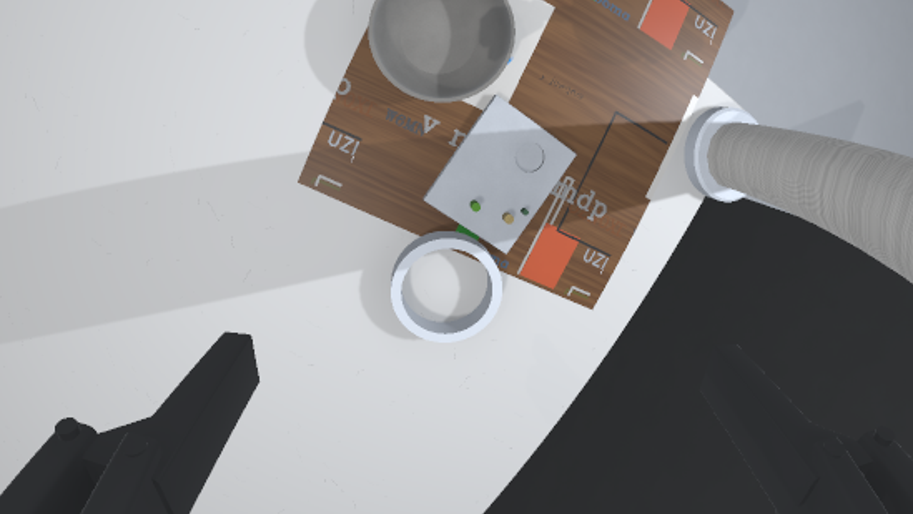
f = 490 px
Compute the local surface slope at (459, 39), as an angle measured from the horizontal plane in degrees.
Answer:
0 degrees
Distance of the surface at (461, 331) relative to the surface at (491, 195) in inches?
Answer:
5 inches
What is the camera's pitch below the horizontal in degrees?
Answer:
71 degrees
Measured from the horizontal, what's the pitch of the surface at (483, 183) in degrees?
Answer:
0 degrees
